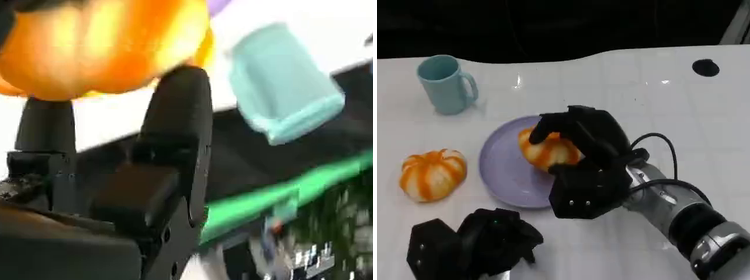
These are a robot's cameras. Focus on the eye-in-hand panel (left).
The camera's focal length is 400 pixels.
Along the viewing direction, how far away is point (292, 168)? around 0.89 metres
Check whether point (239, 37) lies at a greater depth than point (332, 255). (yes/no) no
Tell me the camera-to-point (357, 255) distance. around 4.15 metres
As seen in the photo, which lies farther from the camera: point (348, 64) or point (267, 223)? point (267, 223)
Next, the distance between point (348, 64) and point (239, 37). around 0.31 metres
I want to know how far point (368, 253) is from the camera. around 4.10 metres
